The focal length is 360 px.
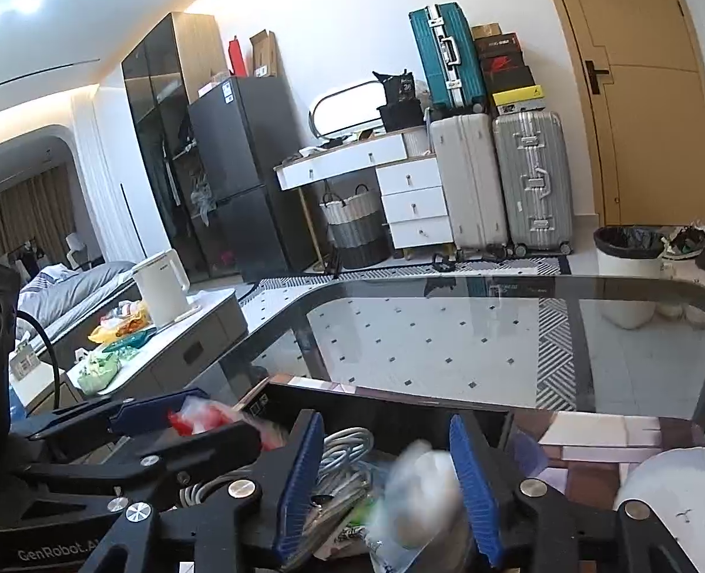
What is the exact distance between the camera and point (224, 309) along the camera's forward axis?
113.4 cm

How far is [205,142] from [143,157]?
0.886 m

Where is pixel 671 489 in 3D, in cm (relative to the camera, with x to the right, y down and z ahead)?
(20.1, 12.2, 13.2)

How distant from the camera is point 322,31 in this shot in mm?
2040

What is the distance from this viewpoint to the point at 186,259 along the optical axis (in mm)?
2973

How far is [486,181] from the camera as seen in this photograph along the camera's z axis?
5.440 ft

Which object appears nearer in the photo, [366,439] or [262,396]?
[366,439]

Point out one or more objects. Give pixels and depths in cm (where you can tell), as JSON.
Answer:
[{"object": "black shoe box", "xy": [399, 413], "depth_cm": 20.2}, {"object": "packet", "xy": [194, 416]}]

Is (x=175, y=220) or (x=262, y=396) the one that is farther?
(x=175, y=220)

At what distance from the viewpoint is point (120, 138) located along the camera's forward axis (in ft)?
8.830

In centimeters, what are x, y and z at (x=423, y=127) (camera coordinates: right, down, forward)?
(34.9, -84.1, 174.1)

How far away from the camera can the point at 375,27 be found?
74.88 inches

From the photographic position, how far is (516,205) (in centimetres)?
163.8

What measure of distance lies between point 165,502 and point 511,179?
1.817 meters

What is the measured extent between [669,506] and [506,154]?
1716 millimetres

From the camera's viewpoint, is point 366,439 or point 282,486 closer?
point 282,486

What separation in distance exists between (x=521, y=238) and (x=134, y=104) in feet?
10.508

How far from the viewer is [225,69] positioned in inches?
92.50
